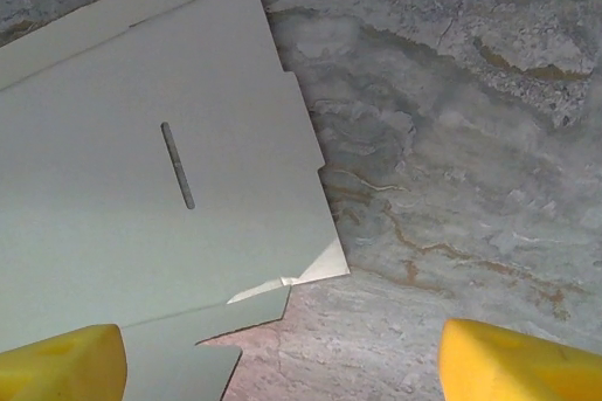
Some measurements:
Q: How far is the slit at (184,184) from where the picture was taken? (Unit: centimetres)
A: The depth is 20.0 cm.
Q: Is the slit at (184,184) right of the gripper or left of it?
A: That's left.
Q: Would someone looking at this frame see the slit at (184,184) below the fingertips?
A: No.
